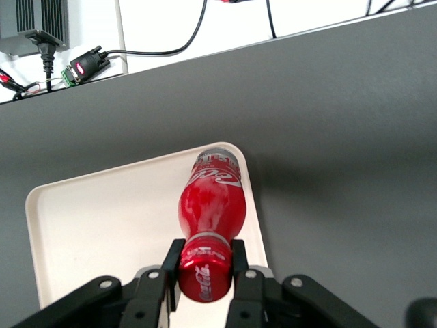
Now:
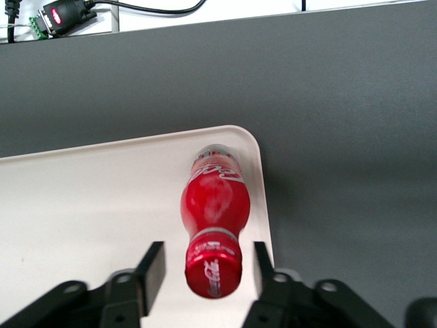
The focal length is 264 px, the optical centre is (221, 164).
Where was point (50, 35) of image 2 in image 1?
[77, 83]
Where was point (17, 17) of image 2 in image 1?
[52, 72]
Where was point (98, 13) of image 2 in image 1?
[111, 60]
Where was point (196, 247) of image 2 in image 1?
moved
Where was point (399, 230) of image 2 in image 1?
[370, 218]
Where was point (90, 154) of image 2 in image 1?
[115, 174]
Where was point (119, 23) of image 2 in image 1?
[127, 66]
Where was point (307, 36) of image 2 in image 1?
[279, 60]
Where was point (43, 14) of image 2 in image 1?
[70, 68]
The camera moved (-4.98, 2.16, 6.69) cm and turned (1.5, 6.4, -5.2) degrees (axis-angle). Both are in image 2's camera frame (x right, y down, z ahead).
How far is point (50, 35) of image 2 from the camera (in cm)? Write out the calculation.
Same point in image 1: (77, 83)
Lens distortion: small
Corrected for the turn = (77, 83) rotated by (-1.5, -6.4, 5.2) degrees = (46, 70)
Shift in y = 70 - 35 = 35 px
Pixels from centre = 70 - 164 = -94 px
Depth = (focal length * move down - pixels from centre * move ahead) / shift = (264 * 2.16 - (-94) * 6.69) / 35 = (570.24 - (-628.86)) / 35 = 1199.1 / 35 = 34.3 cm
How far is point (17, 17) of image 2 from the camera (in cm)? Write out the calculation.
Same point in image 1: (52, 72)
Lens distortion: small
Corrected for the turn = (52, 72) rotated by (-1.5, -6.4, 5.2) degrees = (19, 55)
Shift in y = 55 - 17 = 38 px
Pixels from centre = 55 - 164 = -109 px
Depth = (focal length * move down - pixels from centre * move ahead) / shift = (264 * 2.16 - (-109) * 6.69) / 38 = (570.24 - (-729.21)) / 38 = 1299.45 / 38 = 34.2 cm
